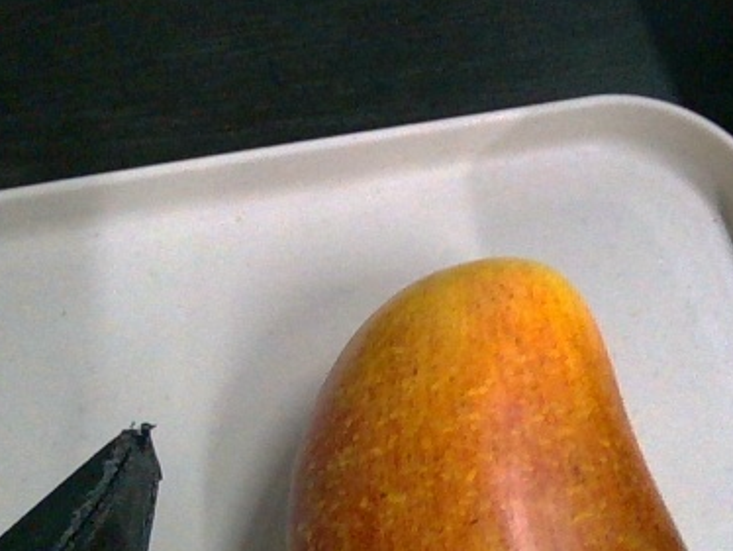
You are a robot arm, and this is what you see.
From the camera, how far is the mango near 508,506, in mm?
100
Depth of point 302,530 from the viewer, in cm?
11.2
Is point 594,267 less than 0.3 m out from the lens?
yes
